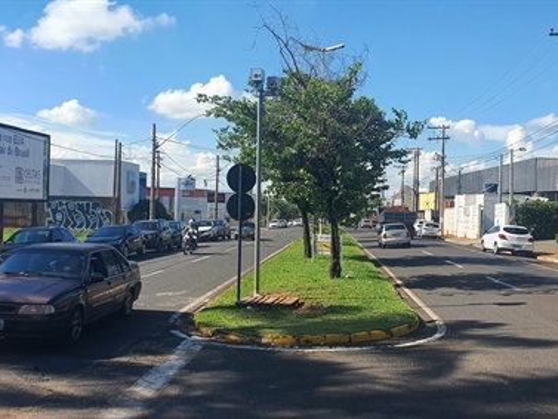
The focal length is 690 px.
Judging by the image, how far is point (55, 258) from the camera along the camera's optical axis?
1000 centimetres

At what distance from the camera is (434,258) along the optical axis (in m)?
28.7

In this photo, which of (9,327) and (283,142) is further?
(283,142)

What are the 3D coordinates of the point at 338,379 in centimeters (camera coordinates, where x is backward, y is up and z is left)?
(-753, -186, -65)

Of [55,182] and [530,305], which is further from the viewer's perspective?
[55,182]

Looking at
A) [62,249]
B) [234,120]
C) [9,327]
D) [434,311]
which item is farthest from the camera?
[234,120]

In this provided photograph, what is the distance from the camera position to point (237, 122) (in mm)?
20101

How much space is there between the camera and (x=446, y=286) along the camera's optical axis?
17.8 metres

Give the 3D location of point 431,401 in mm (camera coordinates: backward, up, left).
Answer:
(-6640, -1854, -1469)

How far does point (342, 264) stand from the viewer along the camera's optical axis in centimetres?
2242

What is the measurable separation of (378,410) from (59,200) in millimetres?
55632

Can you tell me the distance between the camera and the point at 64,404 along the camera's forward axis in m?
6.39

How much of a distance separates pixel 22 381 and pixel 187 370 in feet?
5.85

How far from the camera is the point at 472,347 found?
954 centimetres

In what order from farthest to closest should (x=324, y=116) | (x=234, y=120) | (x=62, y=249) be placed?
(x=234, y=120)
(x=324, y=116)
(x=62, y=249)

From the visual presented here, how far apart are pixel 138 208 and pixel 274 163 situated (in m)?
51.0

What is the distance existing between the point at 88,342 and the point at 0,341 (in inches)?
45.7

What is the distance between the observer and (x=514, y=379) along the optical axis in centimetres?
759

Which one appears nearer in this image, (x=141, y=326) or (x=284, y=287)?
(x=141, y=326)

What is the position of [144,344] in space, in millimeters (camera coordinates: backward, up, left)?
(-9580, -1878, 1877)

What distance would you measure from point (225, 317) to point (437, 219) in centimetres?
6718

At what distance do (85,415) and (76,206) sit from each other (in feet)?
165

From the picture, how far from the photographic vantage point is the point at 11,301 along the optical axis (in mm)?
8444
